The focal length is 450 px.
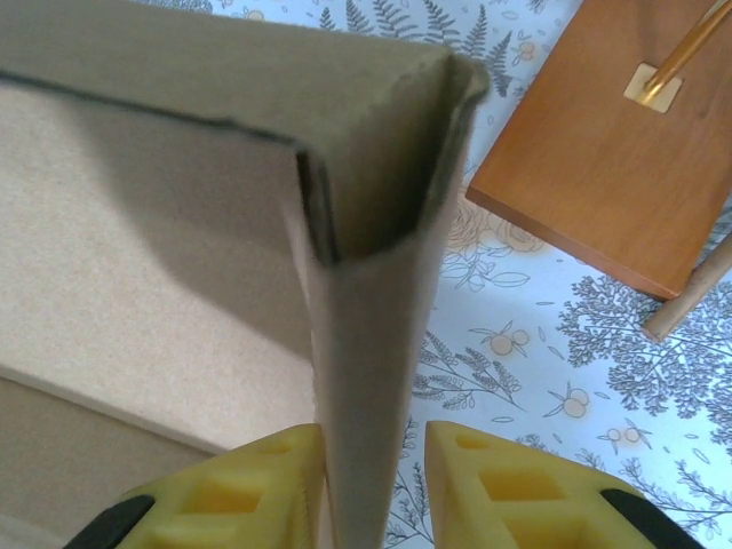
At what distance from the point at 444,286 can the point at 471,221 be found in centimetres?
4.2

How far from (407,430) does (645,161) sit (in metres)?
0.19

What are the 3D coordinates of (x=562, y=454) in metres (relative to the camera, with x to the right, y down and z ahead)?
(0.097, 0.091, 0.224)

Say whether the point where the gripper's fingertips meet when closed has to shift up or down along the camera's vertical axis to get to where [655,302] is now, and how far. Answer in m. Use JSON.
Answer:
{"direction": "up", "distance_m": 0.020}

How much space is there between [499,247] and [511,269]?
0.046ft

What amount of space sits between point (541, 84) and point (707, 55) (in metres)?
0.10

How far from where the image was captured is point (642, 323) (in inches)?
9.31

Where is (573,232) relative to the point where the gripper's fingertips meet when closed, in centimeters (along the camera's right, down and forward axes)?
(10.6, -5.7, 14.0)

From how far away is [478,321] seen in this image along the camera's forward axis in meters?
0.24

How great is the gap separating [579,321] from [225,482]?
0.22 m

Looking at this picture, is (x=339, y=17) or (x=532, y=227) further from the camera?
(x=339, y=17)

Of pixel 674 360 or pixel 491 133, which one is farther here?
pixel 491 133

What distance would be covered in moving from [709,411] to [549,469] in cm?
21.5

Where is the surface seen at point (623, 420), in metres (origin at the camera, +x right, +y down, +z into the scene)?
(0.130, 0.075, 0.226)

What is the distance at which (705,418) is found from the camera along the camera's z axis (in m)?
0.22

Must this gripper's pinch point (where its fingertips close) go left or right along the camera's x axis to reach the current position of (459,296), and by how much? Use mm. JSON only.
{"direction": "right", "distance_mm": 48}

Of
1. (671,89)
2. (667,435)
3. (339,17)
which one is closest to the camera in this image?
(667,435)

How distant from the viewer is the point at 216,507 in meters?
0.07

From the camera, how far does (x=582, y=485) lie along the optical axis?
0.210ft

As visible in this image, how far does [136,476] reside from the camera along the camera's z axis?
160mm

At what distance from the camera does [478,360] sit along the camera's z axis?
0.24 meters

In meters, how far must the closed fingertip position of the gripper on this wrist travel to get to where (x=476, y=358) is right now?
0.16

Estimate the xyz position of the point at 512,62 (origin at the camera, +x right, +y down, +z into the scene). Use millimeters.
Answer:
(91, -134, 281)

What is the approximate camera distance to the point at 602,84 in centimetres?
25.3

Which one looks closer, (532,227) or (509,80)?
(532,227)

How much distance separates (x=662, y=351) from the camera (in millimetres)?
233

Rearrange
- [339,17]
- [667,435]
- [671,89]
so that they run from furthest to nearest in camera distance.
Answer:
1. [339,17]
2. [671,89]
3. [667,435]
